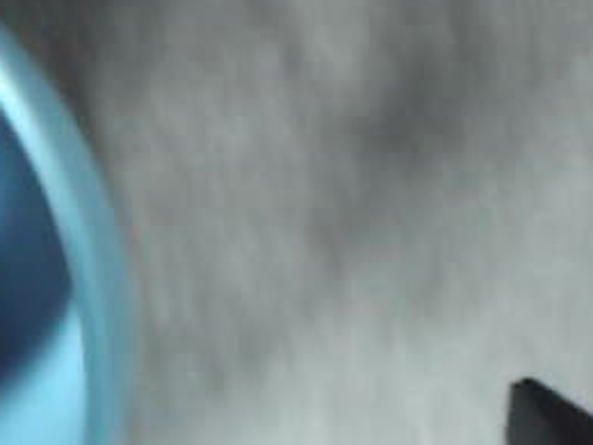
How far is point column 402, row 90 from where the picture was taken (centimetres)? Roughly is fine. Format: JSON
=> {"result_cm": 16}
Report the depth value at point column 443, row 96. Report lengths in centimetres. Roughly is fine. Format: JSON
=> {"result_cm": 16}
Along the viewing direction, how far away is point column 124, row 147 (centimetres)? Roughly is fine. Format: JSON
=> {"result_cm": 17}
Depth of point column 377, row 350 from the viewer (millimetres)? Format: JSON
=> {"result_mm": 166}
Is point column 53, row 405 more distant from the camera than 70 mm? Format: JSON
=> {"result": true}
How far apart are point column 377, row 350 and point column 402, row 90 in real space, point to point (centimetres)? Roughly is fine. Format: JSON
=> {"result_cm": 4}
